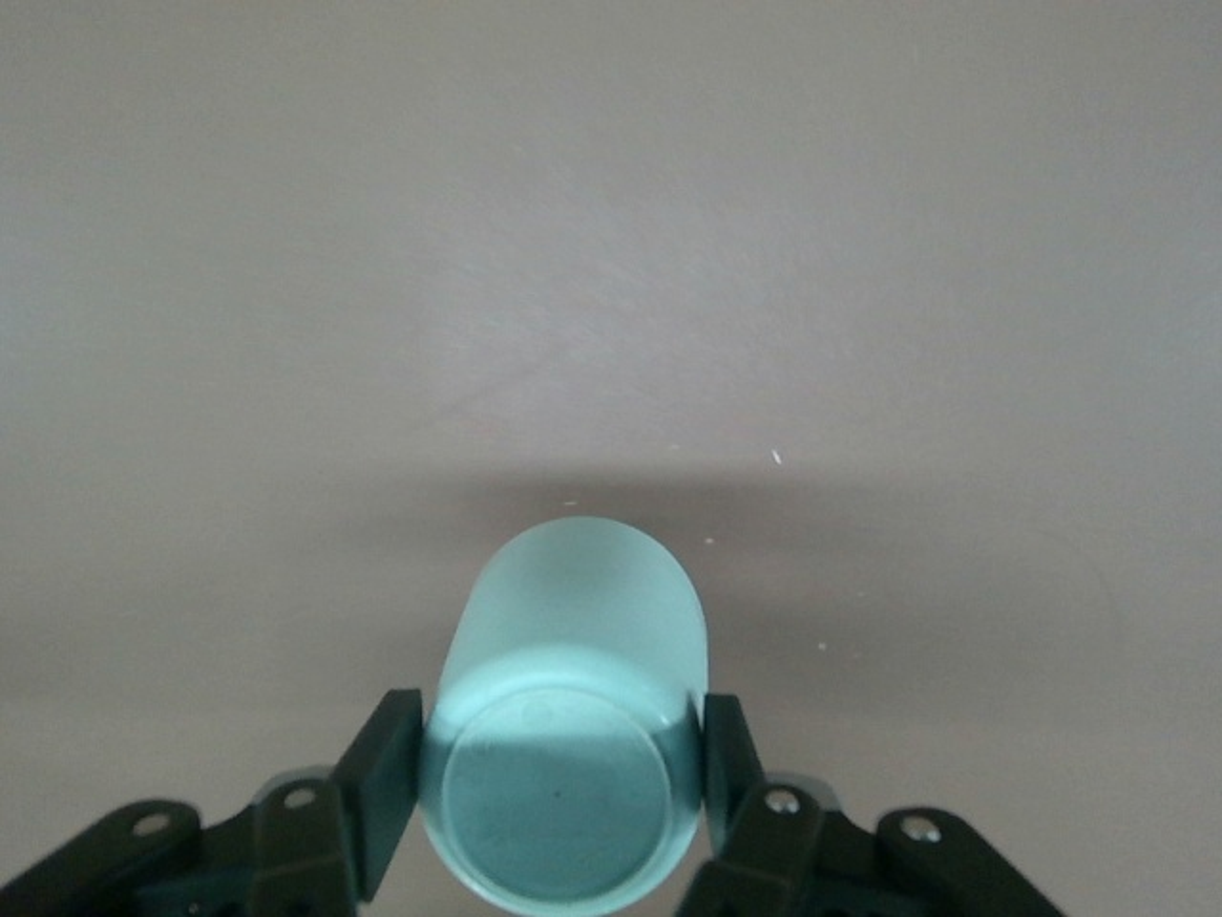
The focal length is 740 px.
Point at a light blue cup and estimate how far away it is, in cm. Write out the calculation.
Location: (562, 736)
Edge pixels: (436, 708), (699, 725)
Apparent span = √((699 − 436)² + (725 − 708)²) = 264 px
Real span ≈ 4.9 cm
Depth = focal length × real span ÷ apparent span = 740 × 4.9 ÷ 264 = 13.7 cm
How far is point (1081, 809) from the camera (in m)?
0.301
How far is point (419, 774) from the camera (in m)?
0.140
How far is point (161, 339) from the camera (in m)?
0.288
